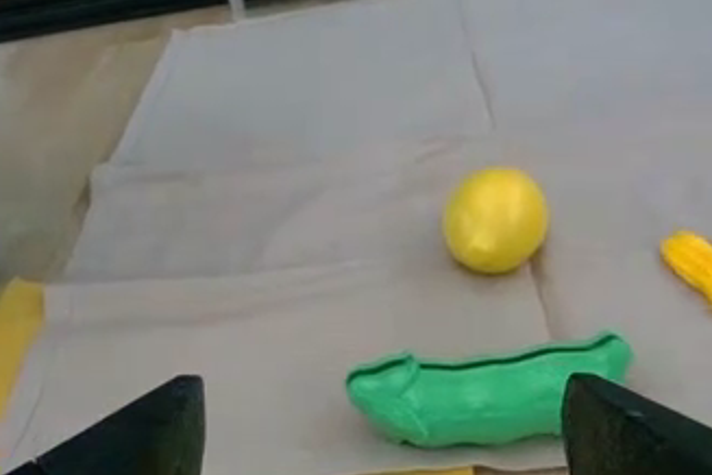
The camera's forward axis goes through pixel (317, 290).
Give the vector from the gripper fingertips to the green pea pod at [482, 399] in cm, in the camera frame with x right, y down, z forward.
(4.4, 1.7, 12.2)
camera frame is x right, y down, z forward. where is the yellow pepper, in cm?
(15.1, -1.5, 28.4)
